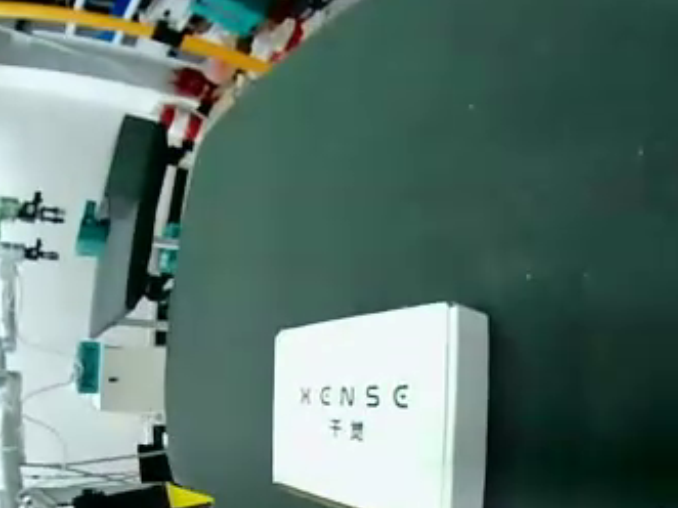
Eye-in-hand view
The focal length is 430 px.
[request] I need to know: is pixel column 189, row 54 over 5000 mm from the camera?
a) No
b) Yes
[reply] a) No
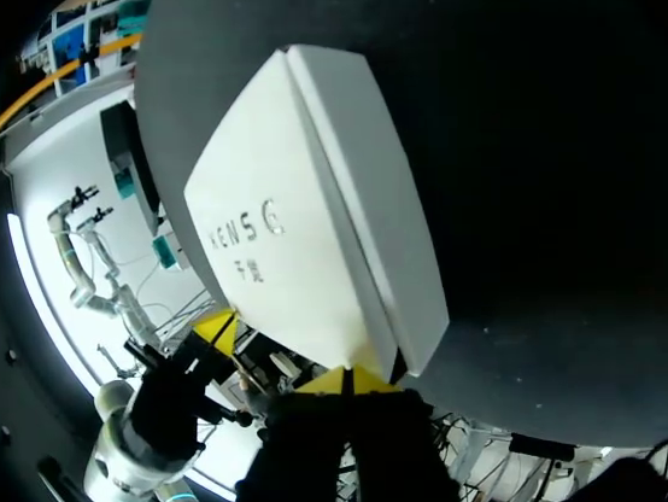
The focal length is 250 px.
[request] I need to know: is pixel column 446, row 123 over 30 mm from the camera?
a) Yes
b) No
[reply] a) Yes
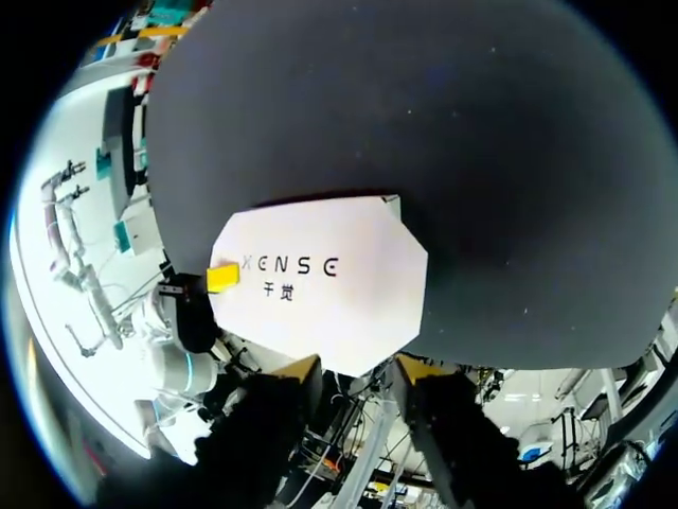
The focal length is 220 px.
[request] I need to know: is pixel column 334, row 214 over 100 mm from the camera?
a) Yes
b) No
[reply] a) Yes
